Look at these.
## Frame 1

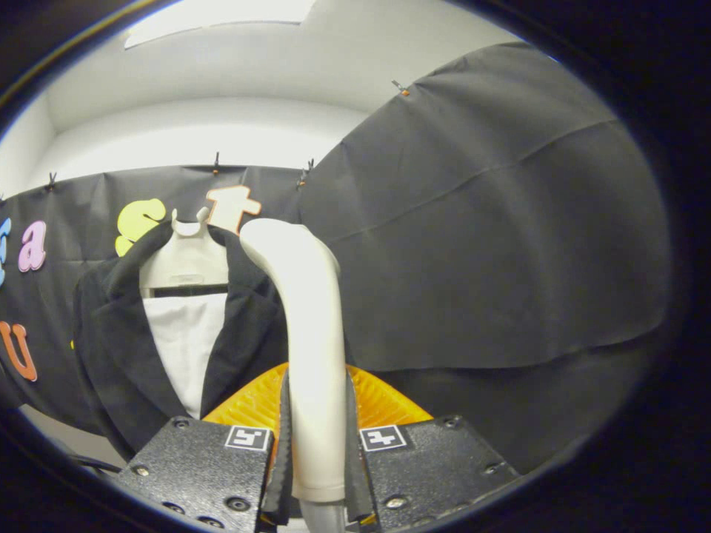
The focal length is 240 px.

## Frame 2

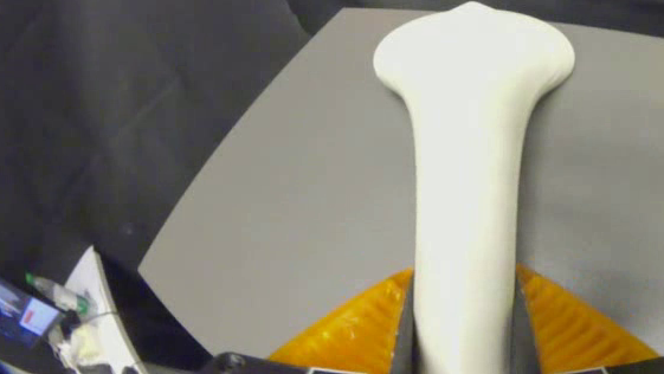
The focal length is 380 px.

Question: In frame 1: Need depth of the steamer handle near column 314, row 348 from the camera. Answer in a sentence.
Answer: The steamer handle near column 314, row 348 sits 11 centimeters from the camera.

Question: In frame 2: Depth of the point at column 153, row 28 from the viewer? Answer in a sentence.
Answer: The z-distance from the camera to the point at column 153, row 28 is 62 centimeters.

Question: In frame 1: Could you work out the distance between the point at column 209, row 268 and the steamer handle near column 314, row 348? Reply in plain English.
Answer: Straight-line distance, the point at column 209, row 268 to the steamer handle near column 314, row 348: 24 centimeters.

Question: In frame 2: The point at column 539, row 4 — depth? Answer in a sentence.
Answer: From where the picture was taken, the point at column 539, row 4 is about 43 centimeters away.

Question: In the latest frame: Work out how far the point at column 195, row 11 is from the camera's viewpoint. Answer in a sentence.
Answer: In camera coordinates, the point at column 195, row 11 has a depth of 65 centimeters.

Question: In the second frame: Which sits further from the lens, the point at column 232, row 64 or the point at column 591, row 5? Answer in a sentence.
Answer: Between the point at column 591, row 5 and the point at column 232, row 64, the one lying at greater depth is the point at column 232, row 64.

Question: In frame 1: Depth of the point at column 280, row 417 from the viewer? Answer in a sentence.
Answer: From the look of it, the point at column 280, row 417 is 8 centimeters from the camera.

